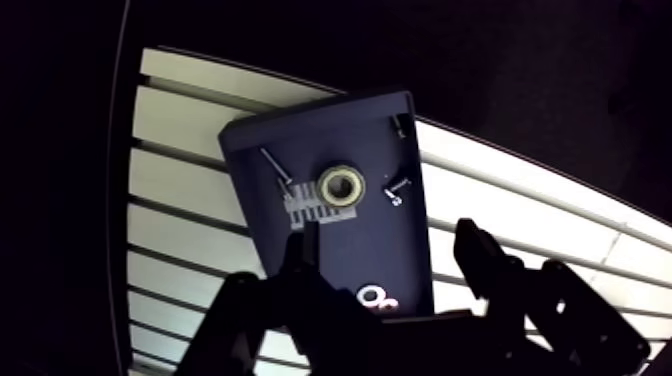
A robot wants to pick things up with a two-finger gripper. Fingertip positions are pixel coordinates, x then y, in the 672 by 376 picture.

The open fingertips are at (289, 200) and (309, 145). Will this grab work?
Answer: No

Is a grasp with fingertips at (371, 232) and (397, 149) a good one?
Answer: No

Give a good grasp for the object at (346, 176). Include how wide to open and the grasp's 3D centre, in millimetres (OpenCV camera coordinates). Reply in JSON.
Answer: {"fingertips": [[303, 190], [378, 178]], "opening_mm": 55, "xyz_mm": [14, -6, 276]}

